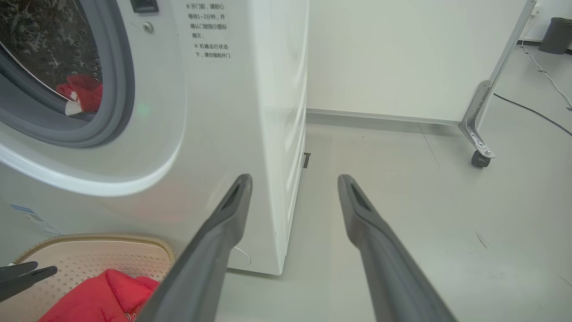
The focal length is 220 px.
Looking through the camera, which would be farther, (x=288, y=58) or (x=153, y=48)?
(x=288, y=58)

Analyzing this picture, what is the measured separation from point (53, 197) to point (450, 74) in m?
1.000

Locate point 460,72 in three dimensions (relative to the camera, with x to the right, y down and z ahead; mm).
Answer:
(537, -264, 655)

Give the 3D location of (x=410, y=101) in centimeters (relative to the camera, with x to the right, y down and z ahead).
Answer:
(42.9, -19.6, 74.4)

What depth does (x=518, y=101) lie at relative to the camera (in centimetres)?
104.2

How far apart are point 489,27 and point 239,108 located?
2.521ft

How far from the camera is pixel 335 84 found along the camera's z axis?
2.466ft

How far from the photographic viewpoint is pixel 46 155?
12.24 inches

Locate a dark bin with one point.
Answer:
(556, 28)

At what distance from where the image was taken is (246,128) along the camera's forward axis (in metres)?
0.203

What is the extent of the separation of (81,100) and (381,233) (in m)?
0.420

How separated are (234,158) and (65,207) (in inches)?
14.16

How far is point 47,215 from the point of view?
399 millimetres

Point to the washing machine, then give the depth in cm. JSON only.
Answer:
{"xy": [232, 111], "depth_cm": 19.4}

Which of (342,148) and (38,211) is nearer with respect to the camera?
(38,211)

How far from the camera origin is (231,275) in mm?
428

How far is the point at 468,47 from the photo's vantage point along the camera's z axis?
608 millimetres

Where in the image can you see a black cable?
(532, 110)

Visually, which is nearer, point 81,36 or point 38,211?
point 38,211

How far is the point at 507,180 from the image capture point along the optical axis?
0.634 metres

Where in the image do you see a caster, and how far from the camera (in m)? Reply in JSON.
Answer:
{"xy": [480, 152], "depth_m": 0.657}
